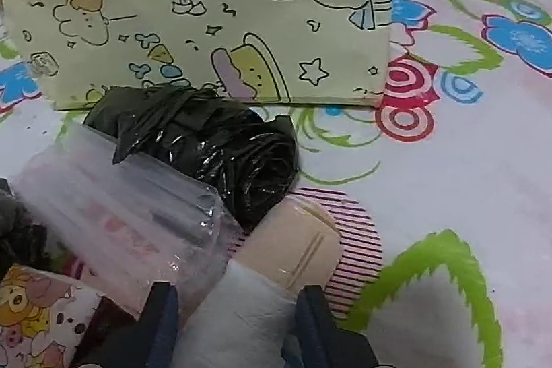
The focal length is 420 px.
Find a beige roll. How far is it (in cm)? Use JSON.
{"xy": [297, 247], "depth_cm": 12.5}
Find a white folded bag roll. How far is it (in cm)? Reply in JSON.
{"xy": [233, 358], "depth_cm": 10.7}
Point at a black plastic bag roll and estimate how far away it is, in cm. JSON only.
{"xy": [200, 149], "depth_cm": 14.8}
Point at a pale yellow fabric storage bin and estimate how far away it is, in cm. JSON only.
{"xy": [213, 14], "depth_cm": 16.8}
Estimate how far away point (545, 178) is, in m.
0.152
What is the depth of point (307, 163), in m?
0.179
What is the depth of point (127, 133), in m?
0.158
